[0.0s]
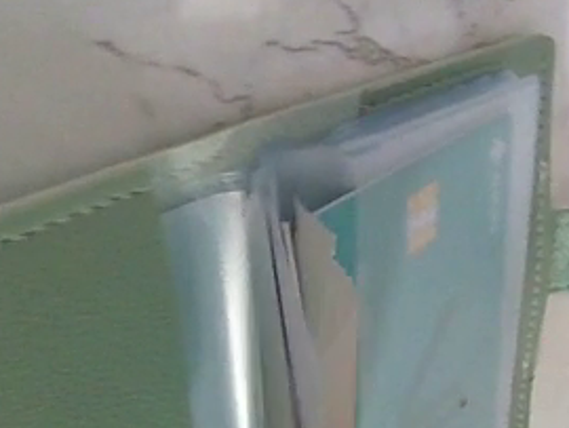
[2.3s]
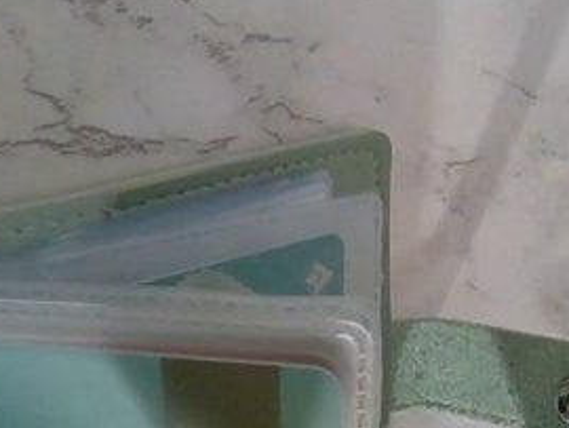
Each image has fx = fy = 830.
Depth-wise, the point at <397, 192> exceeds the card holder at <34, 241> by 5 centimetres.
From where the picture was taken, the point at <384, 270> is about 16 centimetres away.
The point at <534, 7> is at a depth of 18 centimetres.
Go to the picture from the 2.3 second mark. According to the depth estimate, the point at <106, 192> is 11 centimetres from the camera.
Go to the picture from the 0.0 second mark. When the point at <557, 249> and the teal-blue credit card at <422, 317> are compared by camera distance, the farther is the point at <557, 249>.
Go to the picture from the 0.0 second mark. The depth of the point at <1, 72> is 9 centimetres.
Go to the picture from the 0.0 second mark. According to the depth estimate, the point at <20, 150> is 10 centimetres from the camera.
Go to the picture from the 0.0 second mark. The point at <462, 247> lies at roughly 15 centimetres from the camera.
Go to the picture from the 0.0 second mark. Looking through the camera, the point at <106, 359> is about 11 centimetres away.
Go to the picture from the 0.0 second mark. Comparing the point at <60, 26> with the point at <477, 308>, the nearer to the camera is the point at <60, 26>.
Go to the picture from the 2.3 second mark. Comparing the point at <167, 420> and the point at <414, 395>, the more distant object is the point at <414, 395>.
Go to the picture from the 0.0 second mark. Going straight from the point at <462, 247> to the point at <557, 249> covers 6 centimetres.
